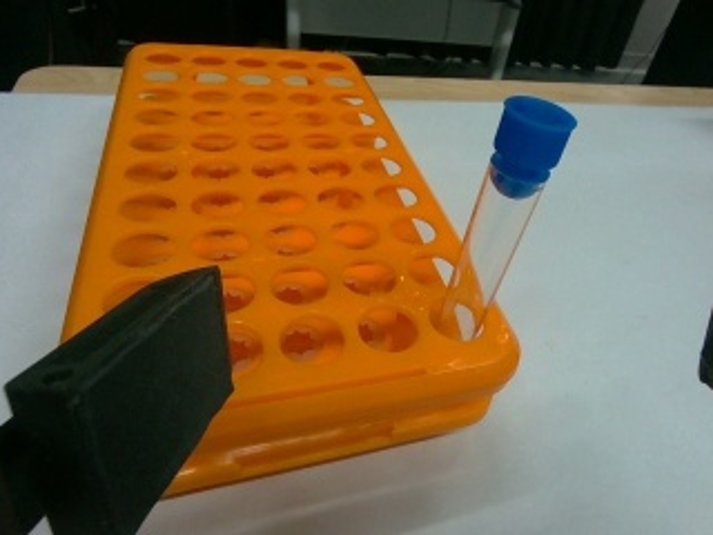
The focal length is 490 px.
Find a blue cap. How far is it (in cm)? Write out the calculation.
Position in the image: (535, 128)
Endpoints: (501, 192), (547, 100)
Size in pixels = sqrt((547 - 501)^2 + (192 - 100)^2) = 103 px
Physical size ≈ 2.3 cm
Distance from the camera = focal length * physical size / size in pixels = 490 * 2.3 / 103 = 10.9 cm
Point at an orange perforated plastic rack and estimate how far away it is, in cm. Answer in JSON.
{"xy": [259, 179], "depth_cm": 19.2}
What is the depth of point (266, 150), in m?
0.209
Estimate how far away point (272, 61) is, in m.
0.281
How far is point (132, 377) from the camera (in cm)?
6.1
